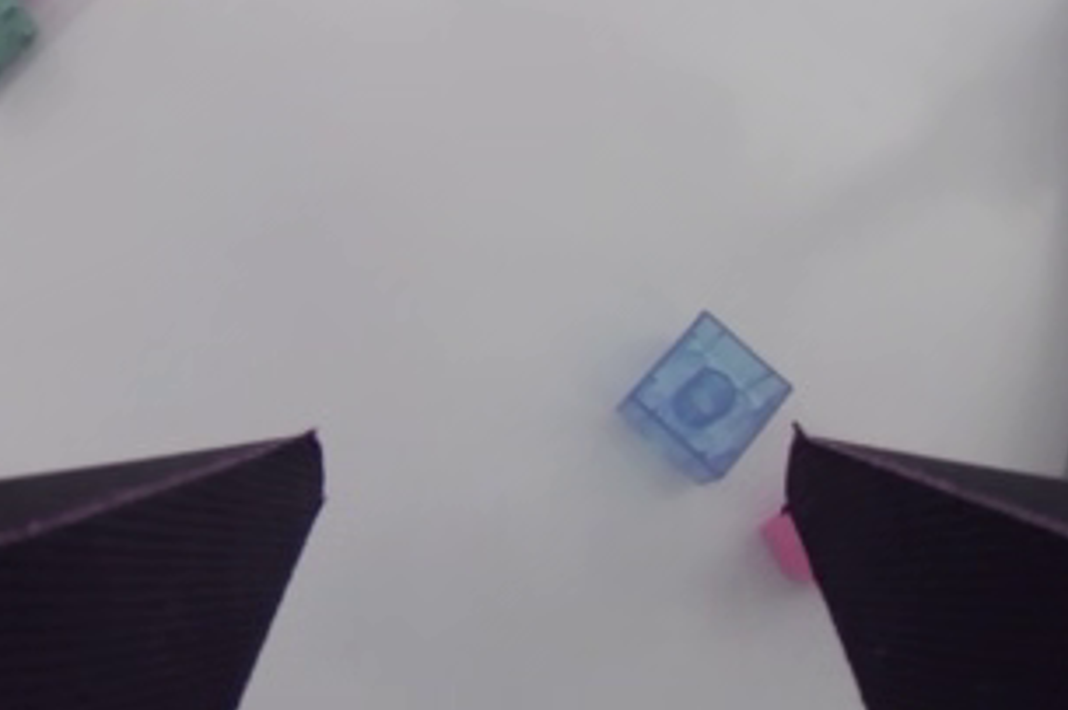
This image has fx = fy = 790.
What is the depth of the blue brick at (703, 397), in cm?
20.6
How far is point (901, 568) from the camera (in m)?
0.074
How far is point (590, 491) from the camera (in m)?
0.204
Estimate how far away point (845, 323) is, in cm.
22.9
